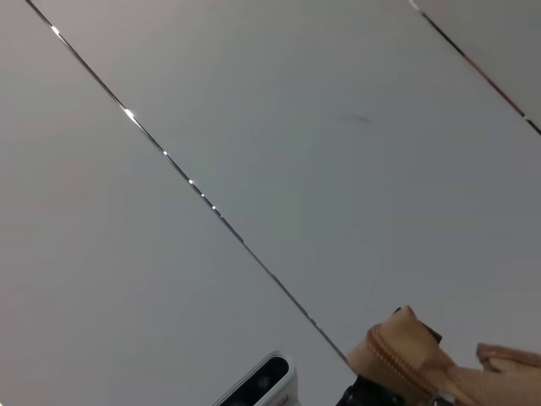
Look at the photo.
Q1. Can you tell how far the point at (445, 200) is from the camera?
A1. 692 mm

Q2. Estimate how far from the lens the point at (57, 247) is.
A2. 720 mm

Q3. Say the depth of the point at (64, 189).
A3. 725 mm

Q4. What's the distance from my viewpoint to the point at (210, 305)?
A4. 699 mm

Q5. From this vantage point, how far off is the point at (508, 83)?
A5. 698 mm

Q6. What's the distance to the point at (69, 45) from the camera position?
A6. 739 mm

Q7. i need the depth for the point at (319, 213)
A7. 700 mm

